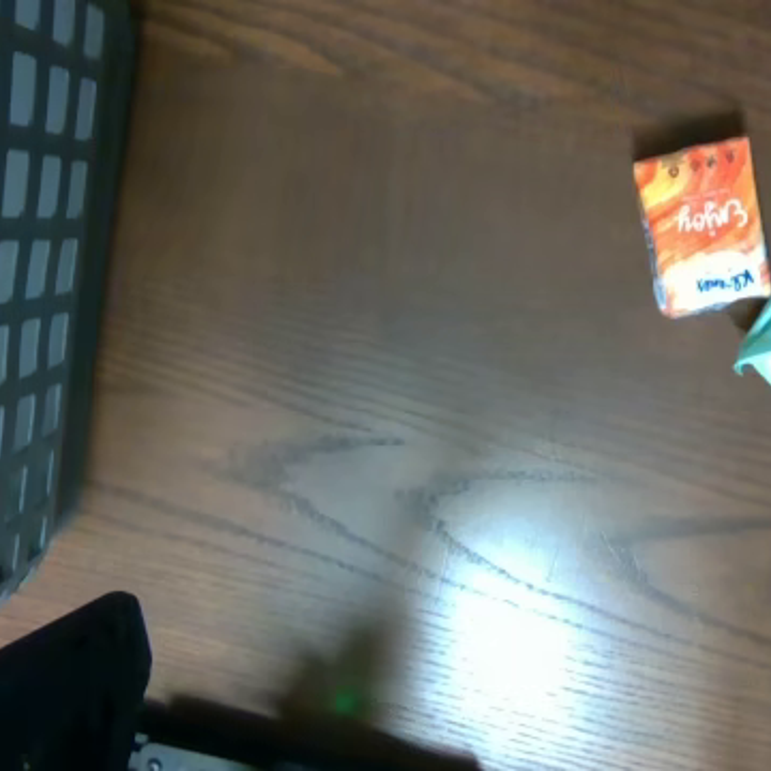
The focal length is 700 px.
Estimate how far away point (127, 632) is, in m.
0.092
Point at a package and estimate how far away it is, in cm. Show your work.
Location: (699, 200)
Edges: (689, 149), (717, 307)
Size in pixels = √((717 - 689)² + (307 - 149)²) = 160 px
Physical size ≈ 7.3 cm
Depth = focal length × physical size / size in pixels = 700 × 7.3 / 160 = 31.9 cm
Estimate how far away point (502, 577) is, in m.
0.394
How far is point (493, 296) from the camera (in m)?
0.365
